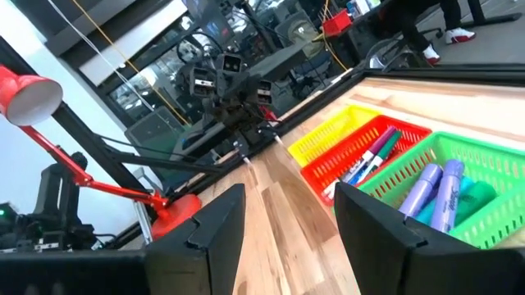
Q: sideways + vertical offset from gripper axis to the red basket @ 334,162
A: The in-plane displacement from the gripper axis to the red basket @ 334,162 amounts to 92 millimeters right and 111 millimeters down.
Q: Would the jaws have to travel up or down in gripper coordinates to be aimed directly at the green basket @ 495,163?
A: In gripper coordinates, pointing straight at the green basket @ 495,163 requires the gripper to move down.
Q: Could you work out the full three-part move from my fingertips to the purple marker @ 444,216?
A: I'd say 146 millimeters right, 84 millimeters down and 101 millimeters forward.
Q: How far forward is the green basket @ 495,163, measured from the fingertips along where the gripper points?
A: Still 126 millimeters.
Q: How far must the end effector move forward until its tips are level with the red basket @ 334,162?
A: 280 millimeters more.
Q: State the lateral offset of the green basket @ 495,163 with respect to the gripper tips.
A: Roughly 199 millimeters right.
